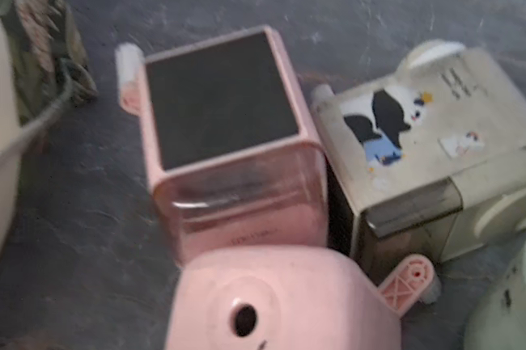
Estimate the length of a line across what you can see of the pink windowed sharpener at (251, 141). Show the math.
True size ≈ 5.2 cm
Opposite edges: (144, 155), (317, 133)
Apparent size = sqrt((317 - 144)^2 + (155 - 133)^2) = 174 px
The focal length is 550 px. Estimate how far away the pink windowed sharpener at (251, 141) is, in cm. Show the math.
Depth = focal length * true size / apparent size = 550 * 5.2 / 174 = 16.4 cm
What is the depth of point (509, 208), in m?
0.191
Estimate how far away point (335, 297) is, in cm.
13.5
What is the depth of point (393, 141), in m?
0.194
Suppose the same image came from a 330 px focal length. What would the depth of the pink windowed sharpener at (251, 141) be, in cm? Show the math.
Depth = focal length * true size / apparent size = 330 * 5.2 / 174 = 9.9 cm
